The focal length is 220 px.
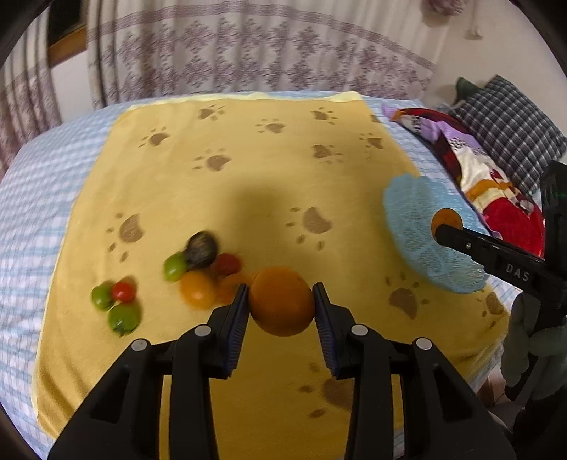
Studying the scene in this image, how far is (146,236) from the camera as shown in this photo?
23.8cm

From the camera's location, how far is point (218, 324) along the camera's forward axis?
0.082 metres

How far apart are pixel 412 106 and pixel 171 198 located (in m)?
0.870

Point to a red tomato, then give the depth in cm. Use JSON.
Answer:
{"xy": [123, 291], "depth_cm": 18.2}

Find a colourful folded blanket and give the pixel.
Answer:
(478, 170)

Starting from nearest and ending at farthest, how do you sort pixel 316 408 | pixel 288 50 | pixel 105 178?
pixel 316 408, pixel 105 178, pixel 288 50

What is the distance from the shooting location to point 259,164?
0.347 meters

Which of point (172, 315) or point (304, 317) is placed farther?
point (172, 315)

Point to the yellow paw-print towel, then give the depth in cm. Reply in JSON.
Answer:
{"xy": [248, 183], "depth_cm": 31.9}

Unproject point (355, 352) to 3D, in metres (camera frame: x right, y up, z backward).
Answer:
(0.027, -0.043, -0.067)

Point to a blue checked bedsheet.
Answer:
(32, 198)

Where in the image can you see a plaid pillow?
[510, 124]

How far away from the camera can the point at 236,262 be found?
0.232m

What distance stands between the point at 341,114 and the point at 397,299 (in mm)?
456

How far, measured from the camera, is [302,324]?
0.337ft

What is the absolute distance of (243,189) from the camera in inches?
12.22

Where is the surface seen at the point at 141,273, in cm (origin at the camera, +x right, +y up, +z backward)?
(-16.3, -4.6, -21.3)

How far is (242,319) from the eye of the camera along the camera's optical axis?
94mm

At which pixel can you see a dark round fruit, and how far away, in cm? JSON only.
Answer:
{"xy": [201, 250], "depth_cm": 22.9}

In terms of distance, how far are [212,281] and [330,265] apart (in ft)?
0.454

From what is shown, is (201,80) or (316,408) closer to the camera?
(316,408)

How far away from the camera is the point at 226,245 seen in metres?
0.258

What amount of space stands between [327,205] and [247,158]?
0.513 ft
